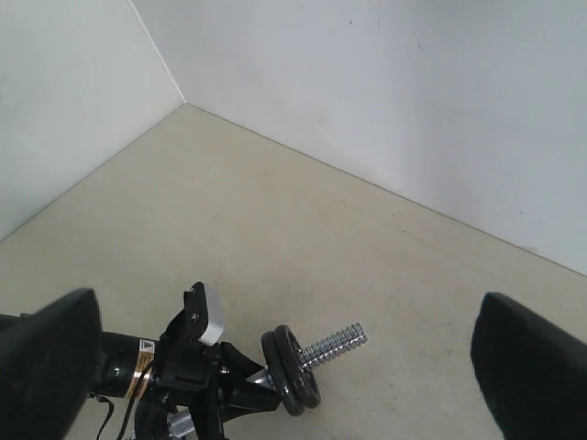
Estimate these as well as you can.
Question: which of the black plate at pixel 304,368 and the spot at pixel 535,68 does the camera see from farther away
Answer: the black plate at pixel 304,368

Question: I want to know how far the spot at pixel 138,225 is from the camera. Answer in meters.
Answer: 0.858 meters

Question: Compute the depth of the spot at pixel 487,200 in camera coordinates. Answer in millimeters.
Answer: 573 millimeters

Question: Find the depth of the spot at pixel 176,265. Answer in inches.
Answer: 29.9 inches

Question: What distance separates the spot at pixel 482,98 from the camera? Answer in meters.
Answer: 0.470 meters

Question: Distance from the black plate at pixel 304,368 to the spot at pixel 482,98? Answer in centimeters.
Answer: 33.4 centimeters

